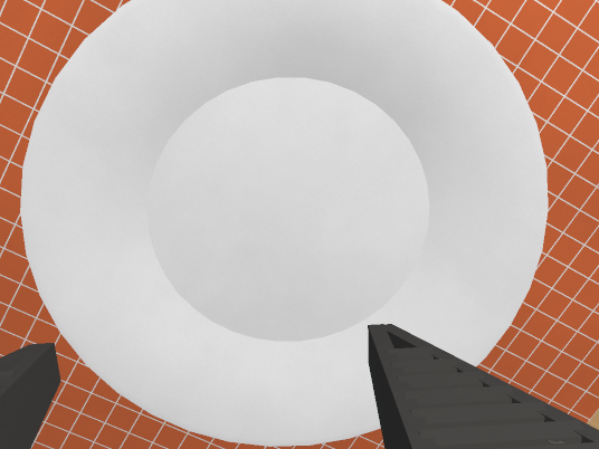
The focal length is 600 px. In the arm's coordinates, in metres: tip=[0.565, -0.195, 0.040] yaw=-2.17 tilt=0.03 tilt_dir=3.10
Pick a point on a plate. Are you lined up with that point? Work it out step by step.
Plate: pixel (279, 193)
Going straight down, the gripper lands at: (241, 191)
Error right in the picture ≈ 0.015 m
Error up in the picture ≈ -0.002 m
Picture right, in the arm's axes = (cos(yaw), sin(yaw)) = (cos(-2.17), sin(-2.17)) = (-0.564, -0.826)
Picture up, in the arm's axes = (-sin(yaw), cos(yaw)) = (0.826, -0.564)
Move = error right × picture right + error up × picture up = 0.015 × (-0.564, -0.826) + (-0.002) × (0.826, -0.564) = (-0.010, -0.011) m
New position = tip + move = (0.565, -0.195) + (-0.010, -0.011) = (0.555, -0.206) m
Distance to move = √((-0.010)² + (-0.011)²) = 0.015 m
Lined up (within 0.02 m)? 0.015 < 0.02, so yes
